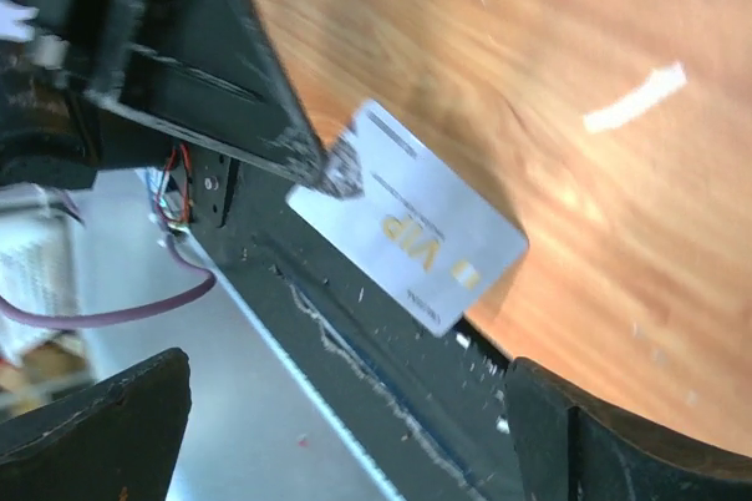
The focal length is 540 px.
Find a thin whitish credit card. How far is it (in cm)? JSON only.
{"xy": [390, 206], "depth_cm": 21.5}
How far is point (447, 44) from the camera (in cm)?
21.9
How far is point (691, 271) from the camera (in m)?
0.170
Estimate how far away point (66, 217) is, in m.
0.758
